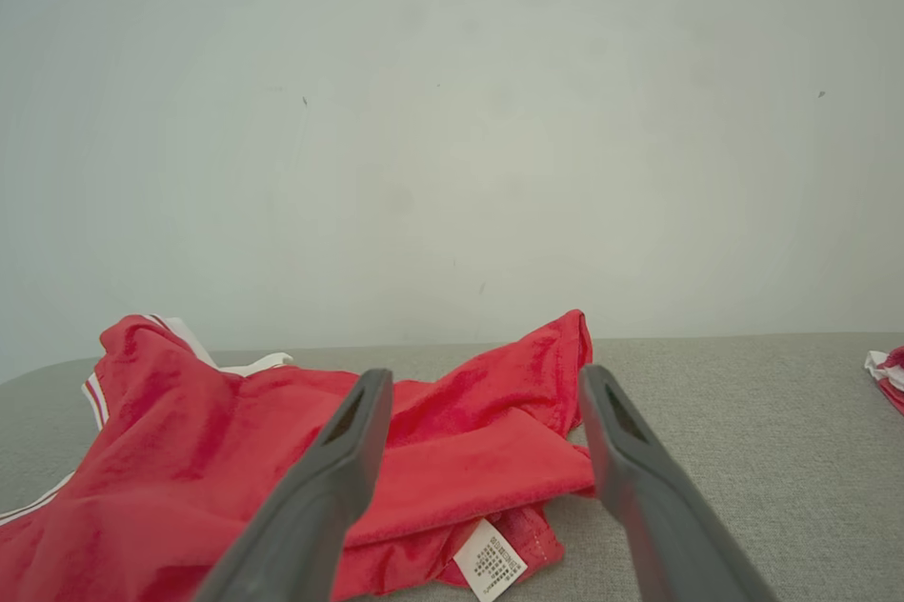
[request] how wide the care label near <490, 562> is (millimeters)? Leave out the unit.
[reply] 29
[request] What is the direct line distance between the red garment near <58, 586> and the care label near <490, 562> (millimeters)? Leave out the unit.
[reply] 198
